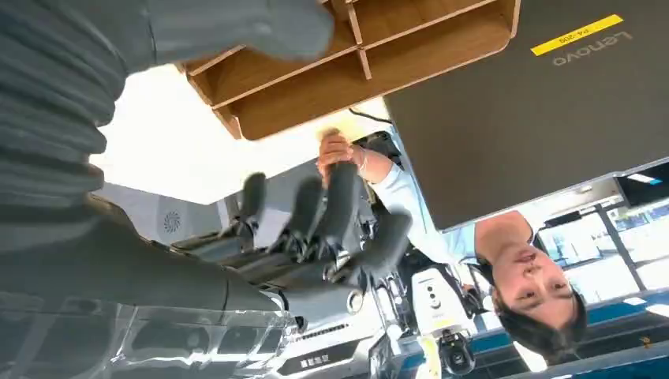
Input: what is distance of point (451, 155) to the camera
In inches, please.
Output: 11.4in
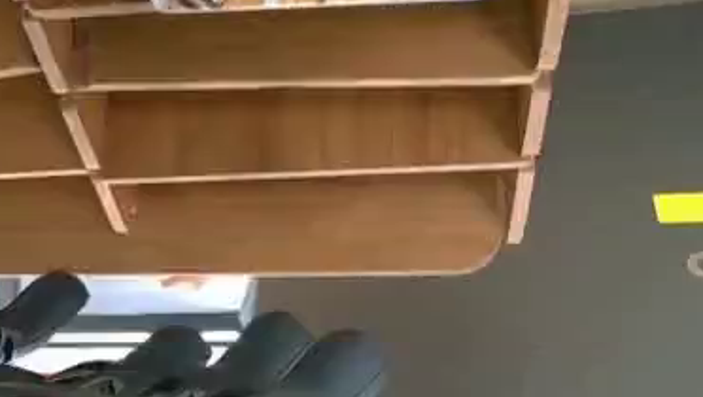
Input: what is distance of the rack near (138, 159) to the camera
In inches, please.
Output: 7.5in
